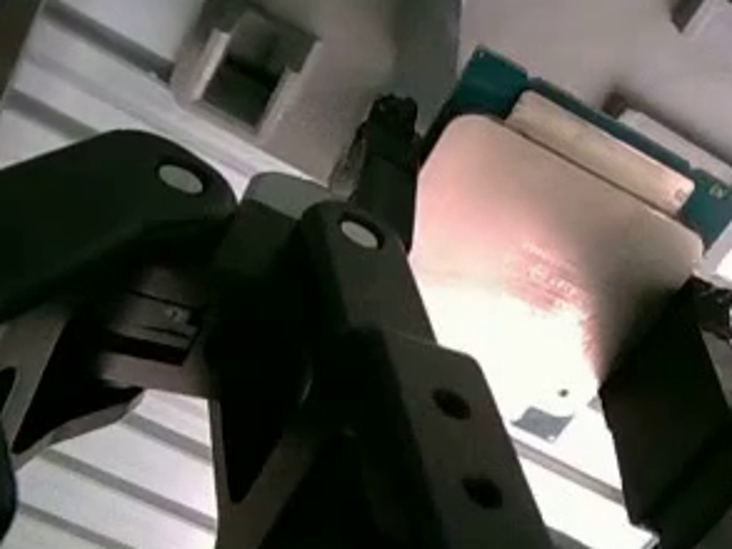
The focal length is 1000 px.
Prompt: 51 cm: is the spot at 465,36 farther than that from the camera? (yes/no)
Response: No

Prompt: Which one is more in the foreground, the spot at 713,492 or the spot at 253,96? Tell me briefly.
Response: Should be the spot at 713,492.

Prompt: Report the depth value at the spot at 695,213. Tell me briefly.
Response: I'd estimate 13.8 cm.

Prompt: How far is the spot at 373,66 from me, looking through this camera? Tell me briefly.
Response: I'd estimate 36.0 cm.

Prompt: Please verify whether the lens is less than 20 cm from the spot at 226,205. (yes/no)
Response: Yes

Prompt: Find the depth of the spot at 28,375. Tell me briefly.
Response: Roughly 9.4 cm from the viewpoint.

